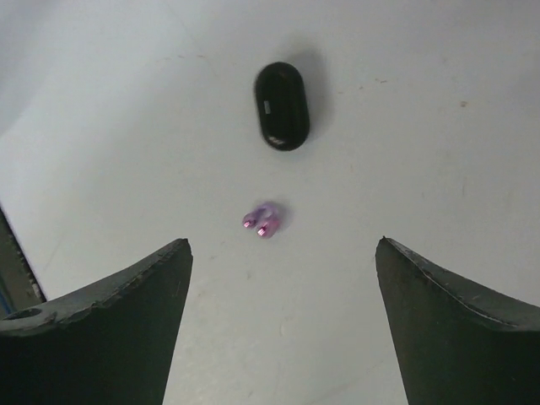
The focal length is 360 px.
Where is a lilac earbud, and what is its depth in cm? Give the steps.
Pixel: (264, 219)
Edge pixels: (254, 229), (277, 207)
Size in the image = √((277 - 254)² + (229 - 207)²) = 32 px
Real size ≈ 2.6 cm
Distance from the camera = focal length × real size / size in the image = 360 × 2.6 / 32 = 29.2 cm
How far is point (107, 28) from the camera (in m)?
0.340
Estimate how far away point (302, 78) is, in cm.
27.1
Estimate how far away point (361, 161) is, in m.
0.273
